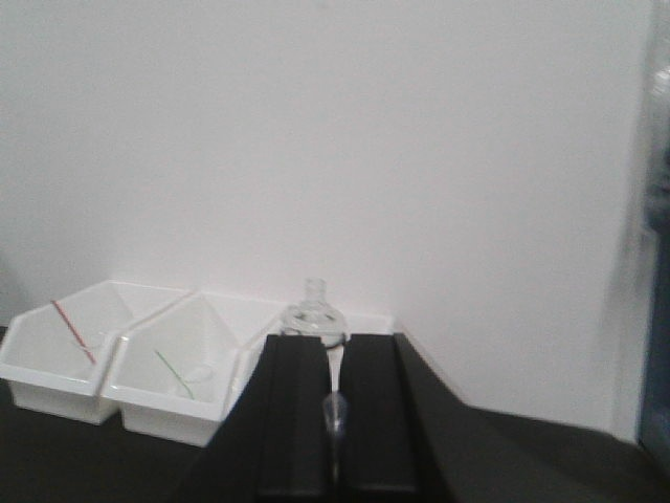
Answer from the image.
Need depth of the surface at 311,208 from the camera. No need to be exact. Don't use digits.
Seventy-six centimetres.
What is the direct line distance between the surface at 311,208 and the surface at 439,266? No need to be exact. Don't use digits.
Twenty centimetres.
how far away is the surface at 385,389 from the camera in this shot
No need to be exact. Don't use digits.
Ten centimetres.
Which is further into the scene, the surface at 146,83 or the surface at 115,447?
The surface at 146,83.
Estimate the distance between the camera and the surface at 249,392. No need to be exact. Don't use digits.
Nine centimetres.
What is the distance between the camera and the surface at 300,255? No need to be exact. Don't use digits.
Seventy-eight centimetres.
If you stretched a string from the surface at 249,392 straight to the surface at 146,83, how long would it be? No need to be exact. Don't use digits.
Seventy-nine centimetres.
